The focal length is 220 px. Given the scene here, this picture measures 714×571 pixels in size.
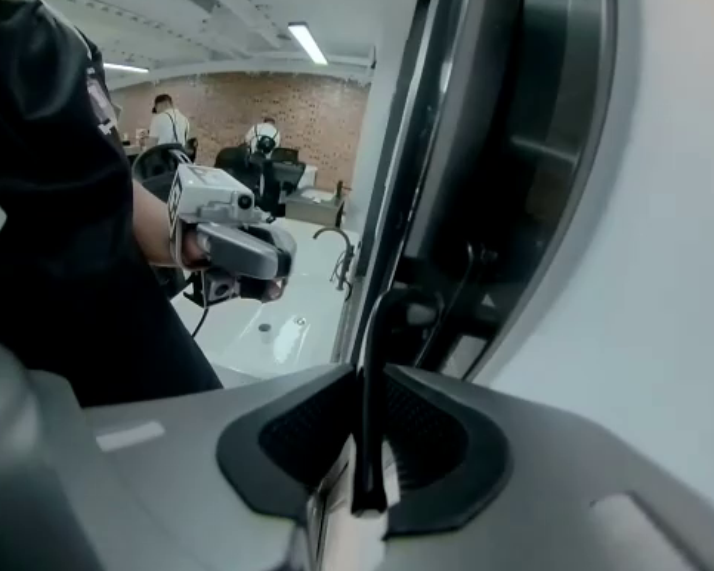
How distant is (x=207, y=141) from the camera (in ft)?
12.238

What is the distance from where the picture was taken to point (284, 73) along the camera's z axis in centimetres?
299.9

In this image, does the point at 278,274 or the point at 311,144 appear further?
the point at 311,144

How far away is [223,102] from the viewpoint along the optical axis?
3303mm

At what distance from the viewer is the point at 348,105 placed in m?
3.307

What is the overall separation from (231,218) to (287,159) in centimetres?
263.8

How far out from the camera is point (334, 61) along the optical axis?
262.0 centimetres

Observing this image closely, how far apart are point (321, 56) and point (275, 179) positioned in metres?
2.023

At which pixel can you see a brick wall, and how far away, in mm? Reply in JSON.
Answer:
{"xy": [325, 124], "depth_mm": 3525}

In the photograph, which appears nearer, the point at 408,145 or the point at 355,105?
the point at 408,145

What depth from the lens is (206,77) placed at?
298.3 centimetres

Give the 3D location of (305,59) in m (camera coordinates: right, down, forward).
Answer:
(-1.006, -3.990, 2.791)

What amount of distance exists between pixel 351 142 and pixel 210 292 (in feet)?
14.281

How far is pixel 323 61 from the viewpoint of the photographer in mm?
2355

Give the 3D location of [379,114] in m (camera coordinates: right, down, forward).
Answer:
(0.258, -2.117, 2.293)

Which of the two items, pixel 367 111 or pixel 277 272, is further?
pixel 367 111

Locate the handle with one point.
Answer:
[376, 332]

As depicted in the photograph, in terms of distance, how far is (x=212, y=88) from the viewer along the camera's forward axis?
10.224 ft

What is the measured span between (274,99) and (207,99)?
5.268ft
